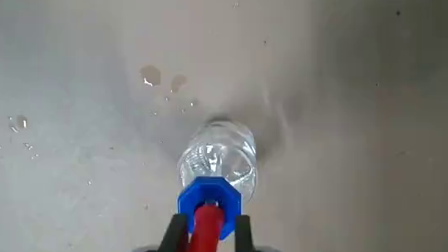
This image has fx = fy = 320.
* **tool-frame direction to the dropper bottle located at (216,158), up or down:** up
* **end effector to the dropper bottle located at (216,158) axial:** 5.3 cm
